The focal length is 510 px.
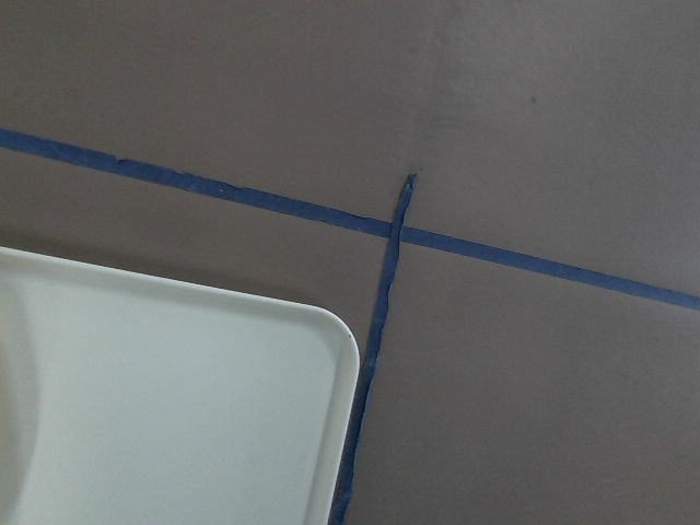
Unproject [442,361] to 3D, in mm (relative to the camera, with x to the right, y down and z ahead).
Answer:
(59, 62, 330)

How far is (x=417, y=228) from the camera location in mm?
325

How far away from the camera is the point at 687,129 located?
38.4cm

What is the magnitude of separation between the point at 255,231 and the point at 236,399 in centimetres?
9.8

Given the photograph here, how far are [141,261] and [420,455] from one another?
0.679ft

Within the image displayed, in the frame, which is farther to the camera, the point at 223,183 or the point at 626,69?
the point at 626,69

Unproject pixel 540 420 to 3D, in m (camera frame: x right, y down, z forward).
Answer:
(0.130, 0.106, 0.348)

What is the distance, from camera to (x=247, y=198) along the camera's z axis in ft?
0.977

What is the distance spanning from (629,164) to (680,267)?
8.8 centimetres

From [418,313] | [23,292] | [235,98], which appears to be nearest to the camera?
[23,292]

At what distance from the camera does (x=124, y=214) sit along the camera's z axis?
28.0cm

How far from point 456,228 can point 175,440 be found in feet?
0.697

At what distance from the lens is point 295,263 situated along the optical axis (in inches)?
11.99

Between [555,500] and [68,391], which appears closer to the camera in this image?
[68,391]

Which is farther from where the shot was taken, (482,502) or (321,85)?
(482,502)

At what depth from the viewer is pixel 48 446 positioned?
0.267 m

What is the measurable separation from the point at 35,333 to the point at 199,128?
0.141 metres

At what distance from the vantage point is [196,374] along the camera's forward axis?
11.29 inches

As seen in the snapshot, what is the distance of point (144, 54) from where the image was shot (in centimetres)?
28.4

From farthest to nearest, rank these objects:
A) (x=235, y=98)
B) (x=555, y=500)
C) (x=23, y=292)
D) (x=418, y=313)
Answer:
(x=555, y=500)
(x=418, y=313)
(x=235, y=98)
(x=23, y=292)

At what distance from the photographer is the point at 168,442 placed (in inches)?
11.13

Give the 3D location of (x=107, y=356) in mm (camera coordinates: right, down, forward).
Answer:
(-131, 49, 275)

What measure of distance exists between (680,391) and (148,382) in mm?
375
